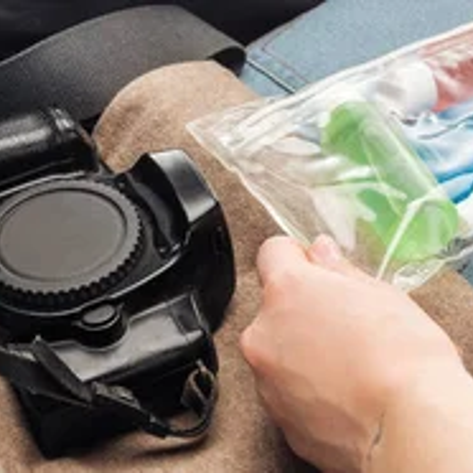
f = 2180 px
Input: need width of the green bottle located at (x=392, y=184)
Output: The real-world width of the green bottle located at (x=392, y=184) is close to 0.033 meters.
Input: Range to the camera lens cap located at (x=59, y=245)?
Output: The estimated depth of the camera lens cap located at (x=59, y=245) from the camera is 0.895 meters.
